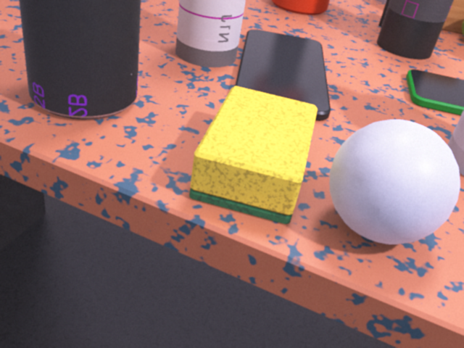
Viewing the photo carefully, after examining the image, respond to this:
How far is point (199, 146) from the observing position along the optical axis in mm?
267

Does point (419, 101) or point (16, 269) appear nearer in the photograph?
point (419, 101)

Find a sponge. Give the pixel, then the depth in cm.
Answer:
(254, 154), 26.7 cm

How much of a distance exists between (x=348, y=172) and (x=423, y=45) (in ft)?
1.069

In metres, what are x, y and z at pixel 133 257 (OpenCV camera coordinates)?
(-0.281, 0.237, 1.414)

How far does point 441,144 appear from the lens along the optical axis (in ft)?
0.799

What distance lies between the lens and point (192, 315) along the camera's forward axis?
1282 millimetres

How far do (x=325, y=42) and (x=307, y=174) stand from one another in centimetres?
25.1

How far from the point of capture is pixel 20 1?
11.68 inches

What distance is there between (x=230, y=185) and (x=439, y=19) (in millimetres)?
350

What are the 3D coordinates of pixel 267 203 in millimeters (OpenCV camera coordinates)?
(19, 16, 268)

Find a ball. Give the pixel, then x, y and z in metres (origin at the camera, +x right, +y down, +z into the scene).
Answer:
(394, 181), at (0.076, 0.004, 0.232)

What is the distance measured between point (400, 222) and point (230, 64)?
24.7 cm

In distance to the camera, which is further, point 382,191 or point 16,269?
point 16,269

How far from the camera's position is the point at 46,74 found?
309 millimetres

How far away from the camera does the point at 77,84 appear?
1.017ft

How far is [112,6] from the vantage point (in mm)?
291

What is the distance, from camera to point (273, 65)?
0.429 metres

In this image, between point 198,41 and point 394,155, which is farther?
point 198,41
